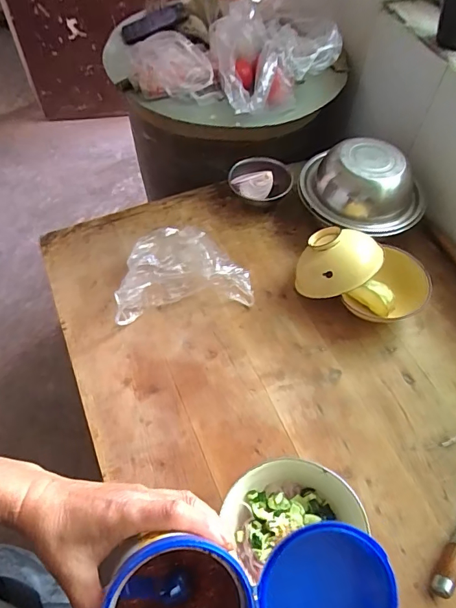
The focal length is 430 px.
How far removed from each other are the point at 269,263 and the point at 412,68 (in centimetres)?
52.5

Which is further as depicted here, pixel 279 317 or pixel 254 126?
pixel 254 126

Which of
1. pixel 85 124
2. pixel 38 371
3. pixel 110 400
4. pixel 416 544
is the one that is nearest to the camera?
pixel 416 544

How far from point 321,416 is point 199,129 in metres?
0.729

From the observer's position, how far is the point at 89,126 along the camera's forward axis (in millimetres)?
2628

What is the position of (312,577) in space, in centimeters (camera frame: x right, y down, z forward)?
(6.2, 20.2, 29.0)

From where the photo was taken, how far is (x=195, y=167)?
120.7cm

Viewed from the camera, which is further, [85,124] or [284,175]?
[85,124]

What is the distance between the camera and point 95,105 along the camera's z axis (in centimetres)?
261.4

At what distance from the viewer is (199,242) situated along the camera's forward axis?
3.035 ft

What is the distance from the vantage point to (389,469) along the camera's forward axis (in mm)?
695

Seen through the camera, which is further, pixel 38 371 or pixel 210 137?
pixel 38 371

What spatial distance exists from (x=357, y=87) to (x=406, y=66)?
0.126 meters

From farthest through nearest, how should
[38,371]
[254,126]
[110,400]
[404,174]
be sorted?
1. [38,371]
2. [254,126]
3. [404,174]
4. [110,400]

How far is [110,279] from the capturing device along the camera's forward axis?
937 millimetres

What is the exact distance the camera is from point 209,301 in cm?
89.8

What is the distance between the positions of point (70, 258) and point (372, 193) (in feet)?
2.208

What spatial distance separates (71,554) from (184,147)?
103.7 centimetres

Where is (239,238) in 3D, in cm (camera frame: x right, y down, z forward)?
(2.9, -14.6, 101.4)

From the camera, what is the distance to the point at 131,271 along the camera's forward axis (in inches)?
34.43

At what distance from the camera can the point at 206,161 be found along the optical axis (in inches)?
46.09

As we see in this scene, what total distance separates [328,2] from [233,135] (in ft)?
1.295

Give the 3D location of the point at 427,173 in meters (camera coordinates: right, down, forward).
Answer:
(0.460, -0.296, 1.019)
